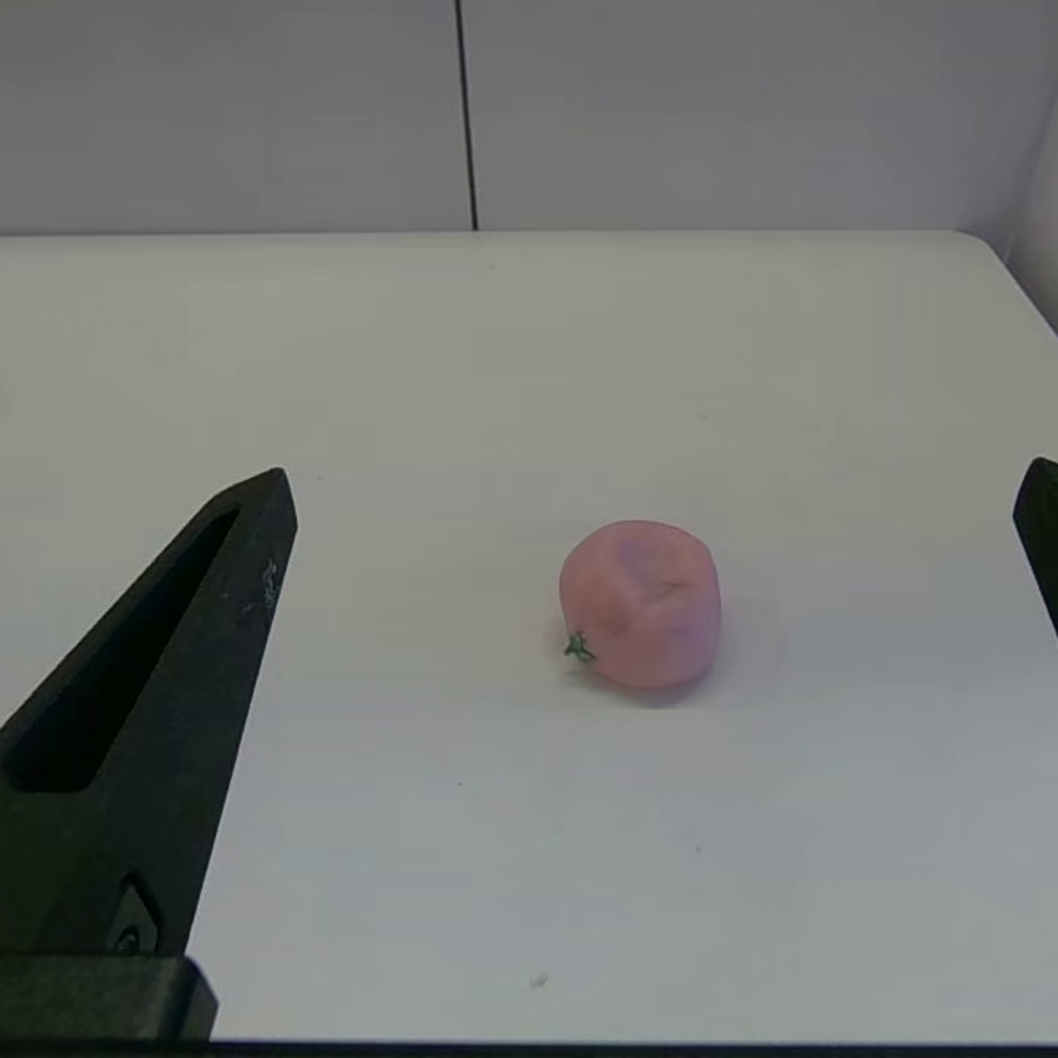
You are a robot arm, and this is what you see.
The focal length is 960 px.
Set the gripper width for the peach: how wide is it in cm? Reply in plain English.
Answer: About 6.3 cm, judging by the image.
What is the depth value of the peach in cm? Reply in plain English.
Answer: Looks like 37.5 cm.
